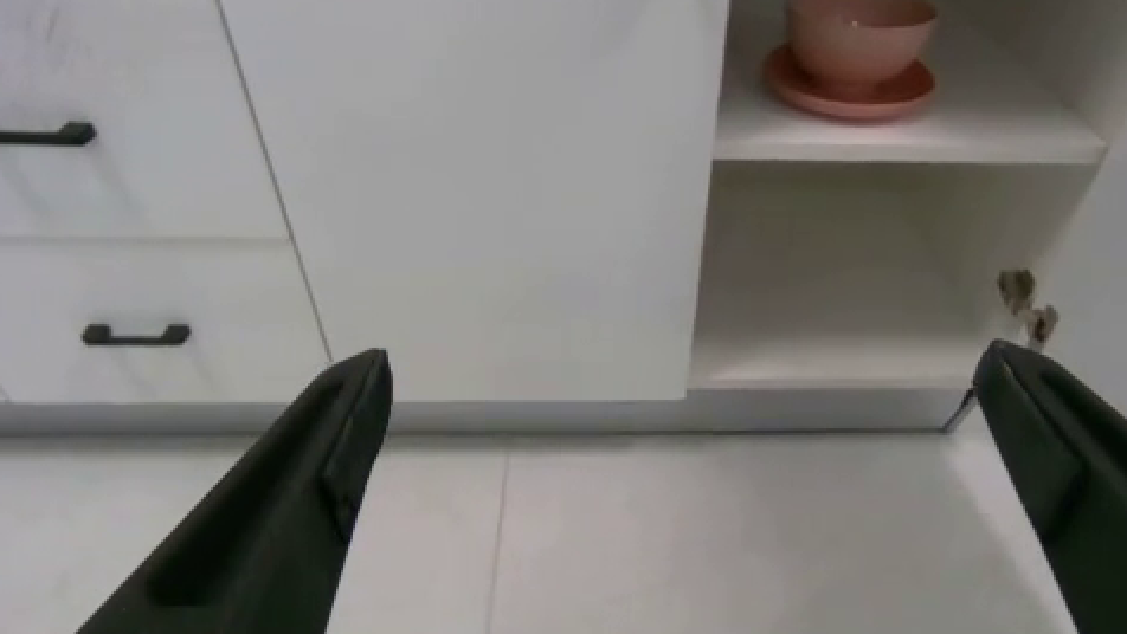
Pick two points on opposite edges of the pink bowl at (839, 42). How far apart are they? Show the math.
Real size ≈ 12.9 cm
Opposite edges: (789, 42), (926, 42)
Size in the image = 926 − 789 = 137 px
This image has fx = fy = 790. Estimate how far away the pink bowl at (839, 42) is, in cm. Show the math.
Depth = focal length × real size ÷ size in the image = 790 × 12.9 ÷ 137 = 74.4 cm
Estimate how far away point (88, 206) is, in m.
0.704
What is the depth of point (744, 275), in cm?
103.2
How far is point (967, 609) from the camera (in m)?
0.849
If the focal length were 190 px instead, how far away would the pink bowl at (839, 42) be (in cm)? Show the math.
Depth = focal length × real size ÷ size in the image = 190 × 12.9 ÷ 137 = 17.9 cm
